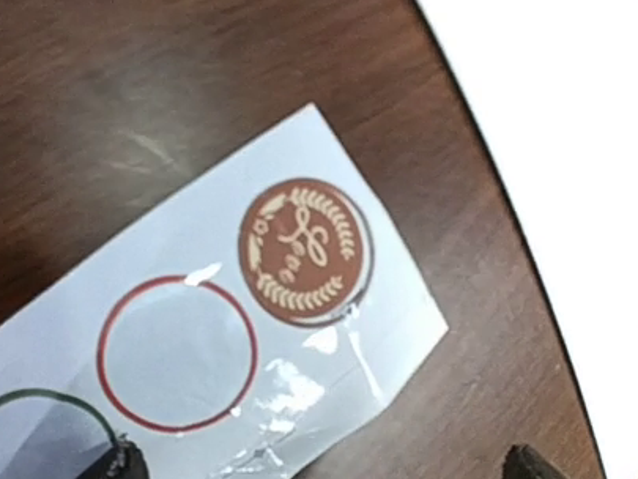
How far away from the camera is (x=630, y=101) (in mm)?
182

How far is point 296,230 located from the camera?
115mm

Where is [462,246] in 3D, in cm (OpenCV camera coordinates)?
(3.8, 0.2, 13.9)

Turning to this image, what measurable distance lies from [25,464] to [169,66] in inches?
3.43

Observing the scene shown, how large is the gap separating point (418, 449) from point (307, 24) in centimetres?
11.1

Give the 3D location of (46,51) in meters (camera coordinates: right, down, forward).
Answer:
(-0.055, -0.037, 0.092)

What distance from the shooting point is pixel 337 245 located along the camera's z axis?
11.9cm

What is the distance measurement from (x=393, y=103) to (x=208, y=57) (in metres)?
0.048

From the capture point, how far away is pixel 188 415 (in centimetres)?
10.1

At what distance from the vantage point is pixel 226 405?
0.105 metres

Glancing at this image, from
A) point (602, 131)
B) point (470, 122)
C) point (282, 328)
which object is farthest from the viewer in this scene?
point (602, 131)

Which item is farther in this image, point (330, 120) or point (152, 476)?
point (330, 120)

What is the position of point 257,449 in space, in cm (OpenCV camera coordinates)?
(-1.3, 4.6, 10.8)

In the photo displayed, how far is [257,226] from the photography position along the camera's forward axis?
11.1cm

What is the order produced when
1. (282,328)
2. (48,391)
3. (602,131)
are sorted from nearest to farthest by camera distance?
1. (48,391)
2. (282,328)
3. (602,131)

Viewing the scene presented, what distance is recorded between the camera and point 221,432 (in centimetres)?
10.4

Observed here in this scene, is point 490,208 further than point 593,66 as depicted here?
No

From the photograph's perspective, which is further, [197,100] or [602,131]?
[602,131]

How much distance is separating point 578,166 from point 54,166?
0.155 meters

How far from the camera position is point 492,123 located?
0.471ft

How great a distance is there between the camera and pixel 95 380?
94 mm

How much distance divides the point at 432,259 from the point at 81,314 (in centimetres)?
8.5
